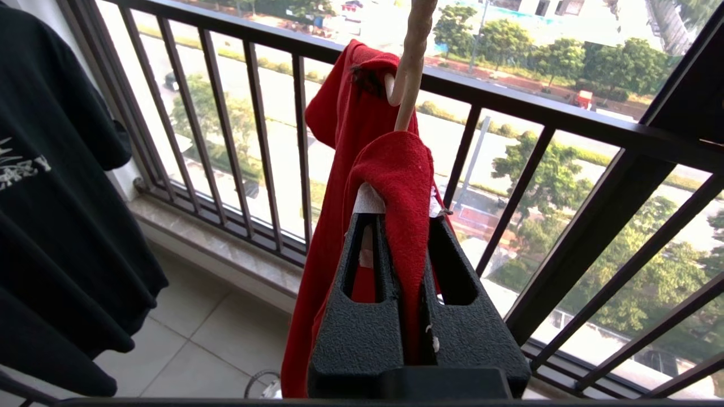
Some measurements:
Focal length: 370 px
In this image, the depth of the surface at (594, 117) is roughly 55.8 centimetres.
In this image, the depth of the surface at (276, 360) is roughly 134.2 centimetres.
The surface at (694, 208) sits 59.9 centimetres from the camera.
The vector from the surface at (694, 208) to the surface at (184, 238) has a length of 146.9 centimetres.
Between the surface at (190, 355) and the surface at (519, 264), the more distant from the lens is the surface at (190, 355).
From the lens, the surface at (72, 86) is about 66.5 centimetres away.
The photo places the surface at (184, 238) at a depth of 138.6 centimetres.
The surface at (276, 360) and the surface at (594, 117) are 126.0 centimetres apart.
